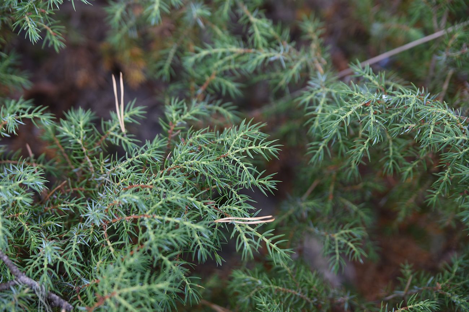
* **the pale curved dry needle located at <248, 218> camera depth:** 30.1 centimetres.
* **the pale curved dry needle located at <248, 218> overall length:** 4.6 centimetres.
